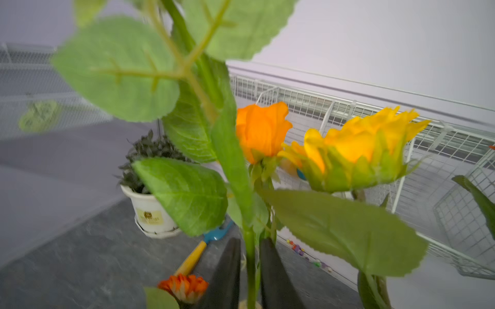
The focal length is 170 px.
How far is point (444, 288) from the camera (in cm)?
33.7
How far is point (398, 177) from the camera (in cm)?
10.2
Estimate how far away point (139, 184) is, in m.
0.40
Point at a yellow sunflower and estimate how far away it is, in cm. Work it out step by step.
Location: (358, 144)
Edge pixels: (349, 120), (368, 187)
Span in pixels = √((368 - 349)² + (187 - 120)²) = 70 px
Real span ≈ 3.8 cm
Depth = focal length × real span / span in pixels = 170 × 3.8 / 70 = 9.2 cm
